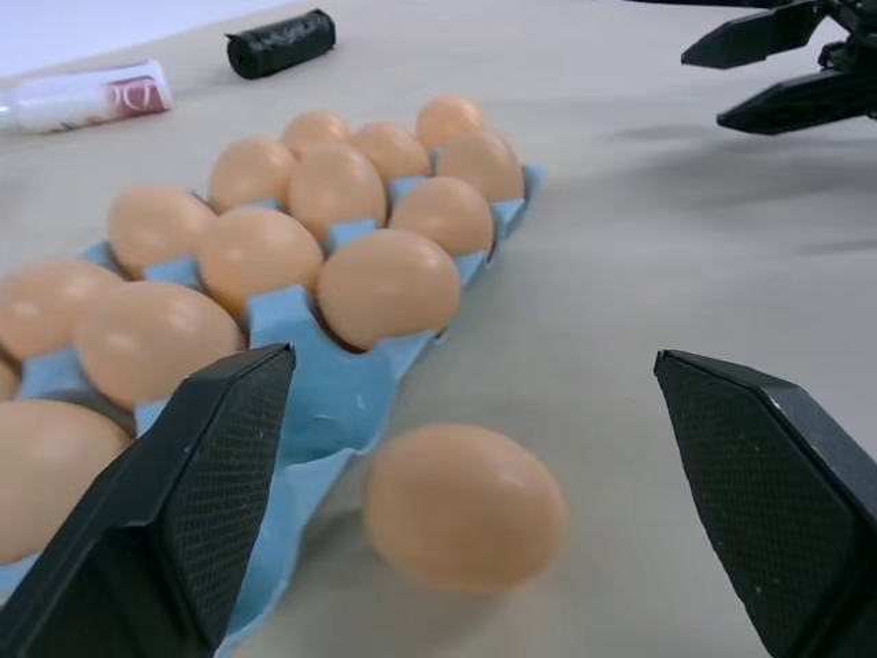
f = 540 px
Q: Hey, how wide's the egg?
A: About 0.049 m.
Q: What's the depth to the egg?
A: About 0.122 m.
